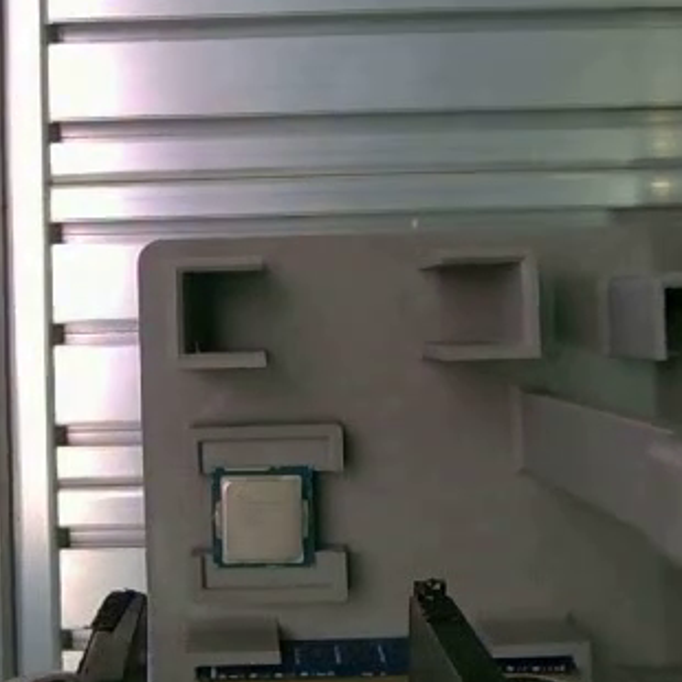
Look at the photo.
- Find the true width of the cpu. (Unit: millimetres) Reply in plain English.
- Probably around 38 millimetres.
- Find the depth of the cpu. (Unit: millimetres) Reply in plain English.
- About 319 millimetres from the camera.
- Quick one: depth of the grey holder block? (Unit: millimetres) Reply in plain English.
- 332 millimetres.
